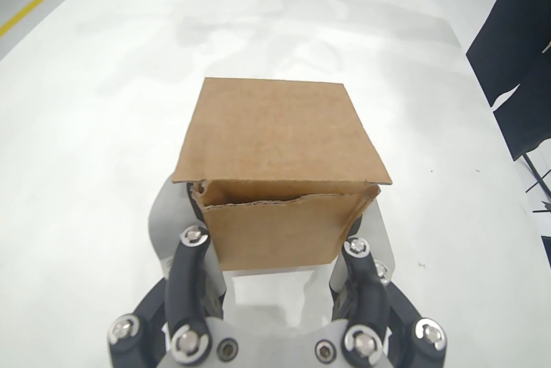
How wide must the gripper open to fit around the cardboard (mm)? 85
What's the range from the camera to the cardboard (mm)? 97
